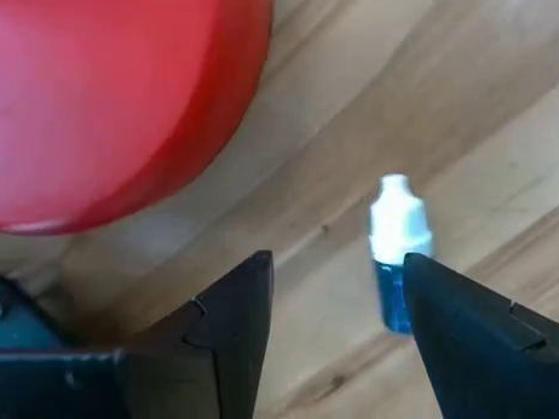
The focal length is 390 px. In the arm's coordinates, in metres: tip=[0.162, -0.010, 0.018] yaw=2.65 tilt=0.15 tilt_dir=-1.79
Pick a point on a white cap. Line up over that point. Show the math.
White cap: pixel (395, 252)
Where the gripper would land: (341, 245)
Gap right in the picture ≈ 0.017 m
Gap up in the picture ≈ -0.001 m
Picture right, in the arm's axes = (cos(yaw), sin(yaw)) = (cos(2.65), sin(2.65)) = (-0.882, 0.472)
Picture up, in the arm's axes = (-sin(yaw), cos(yaw)) = (-0.472, -0.882)
Move = gap right × picture right + gap up × picture up = 0.017 × (-0.882, 0.472) + (-0.001) × (-0.472, -0.882) = (-0.015, 0.009) m
Target = tip + move = (0.162, -0.010) + (-0.015, 0.009) = (0.147, -0.001) m
Distance to move = √((-0.015)² + 0.009²) = 0.017 m
Lined up before the move (within 0.02 m)? 0.017 < 0.02, so yes
